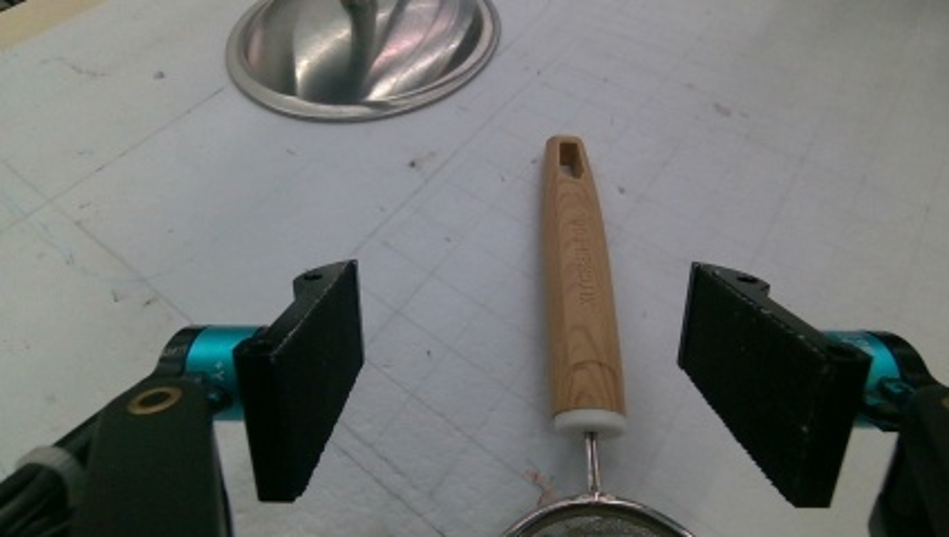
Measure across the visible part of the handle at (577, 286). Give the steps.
True span ≈ 2.1 cm
Opposite edges: (546, 289), (611, 284)
Span in pixels = √((611 - 546)² + (289 - 284)²) = 65 px
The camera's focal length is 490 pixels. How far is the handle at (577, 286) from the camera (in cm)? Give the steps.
Depth = focal length × true span / span in pixels = 490 × 2.1 / 65 = 15.8 cm
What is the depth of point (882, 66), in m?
0.243
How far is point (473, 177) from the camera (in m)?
0.206
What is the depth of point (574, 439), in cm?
14.6
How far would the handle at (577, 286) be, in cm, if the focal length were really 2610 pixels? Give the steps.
Depth = focal length × true span / span in pixels = 2610 × 2.1 / 65 = 84.3 cm
